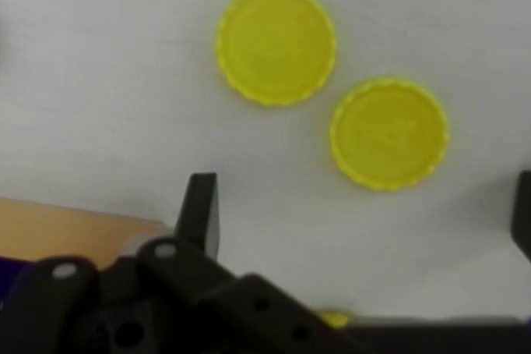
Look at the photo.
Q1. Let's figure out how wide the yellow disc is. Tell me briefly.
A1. Around 3.1 cm, I'd say.

